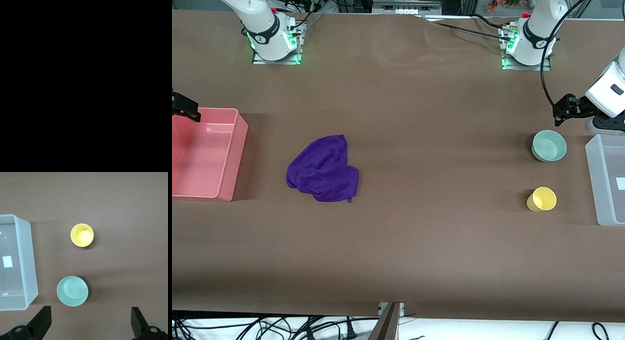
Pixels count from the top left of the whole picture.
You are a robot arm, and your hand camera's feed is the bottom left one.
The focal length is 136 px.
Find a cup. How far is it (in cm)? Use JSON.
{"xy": [82, 235], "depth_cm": 52.8}
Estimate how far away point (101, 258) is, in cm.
54.7
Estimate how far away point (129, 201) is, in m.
0.512
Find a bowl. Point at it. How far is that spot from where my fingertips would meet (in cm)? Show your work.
Where the fingertips would meet: pixel (91, 308), depth ≈ 16.4 cm
Bowl: pixel (72, 291), depth ≈ 56.7 cm
Forward = object depth − fingertip depth = 56.7 − 16.4 = 40.3 cm
Right of the fingertips ≈ -10.6 cm
Down from the fingertips ≈ 8.0 cm
Distance = √(forward² + right² + down²) = √(40.3² + (-10.6)² + 8.0²) = 42.4 cm
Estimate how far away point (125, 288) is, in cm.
56.3
